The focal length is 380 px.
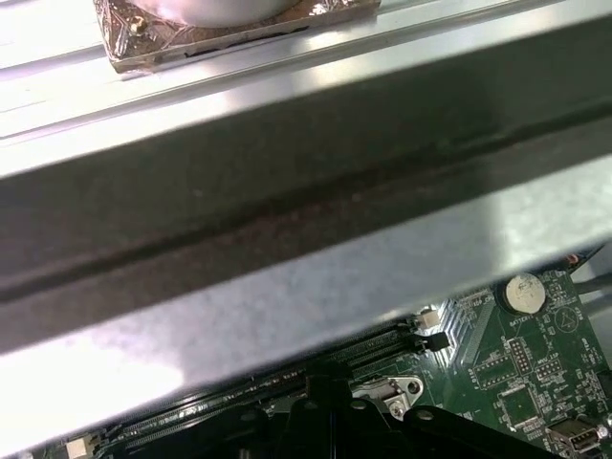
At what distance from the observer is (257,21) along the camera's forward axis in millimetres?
215

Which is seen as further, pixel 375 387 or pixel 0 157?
pixel 0 157

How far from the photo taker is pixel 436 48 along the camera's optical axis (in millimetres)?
231

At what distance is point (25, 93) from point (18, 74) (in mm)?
12

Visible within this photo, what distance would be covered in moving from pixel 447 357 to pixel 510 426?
4.3cm

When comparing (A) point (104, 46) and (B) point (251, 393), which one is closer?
(B) point (251, 393)

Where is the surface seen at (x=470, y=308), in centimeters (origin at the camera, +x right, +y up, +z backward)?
(8.0, -3.6, -18.3)

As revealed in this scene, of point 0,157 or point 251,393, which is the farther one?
point 0,157

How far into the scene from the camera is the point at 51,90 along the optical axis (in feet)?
0.69

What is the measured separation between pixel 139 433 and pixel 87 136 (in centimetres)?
15.6

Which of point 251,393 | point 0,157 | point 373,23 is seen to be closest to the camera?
point 251,393

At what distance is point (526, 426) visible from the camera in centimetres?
17.6

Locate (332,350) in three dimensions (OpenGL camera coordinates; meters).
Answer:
(0.012, -0.053, -0.173)

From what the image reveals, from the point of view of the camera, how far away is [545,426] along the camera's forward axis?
0.18 m

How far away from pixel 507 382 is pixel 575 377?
0.115 ft

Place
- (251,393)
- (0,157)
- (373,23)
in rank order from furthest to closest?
(373,23) > (0,157) > (251,393)

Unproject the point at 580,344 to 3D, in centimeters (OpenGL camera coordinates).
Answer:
(13.6, -5.5, -18.5)

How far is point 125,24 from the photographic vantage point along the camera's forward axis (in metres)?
0.21

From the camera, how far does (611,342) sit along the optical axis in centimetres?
20.0

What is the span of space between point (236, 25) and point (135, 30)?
0.06 metres

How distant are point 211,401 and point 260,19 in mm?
203

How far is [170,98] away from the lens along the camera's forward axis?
21.5 cm

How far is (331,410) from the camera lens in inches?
4.07
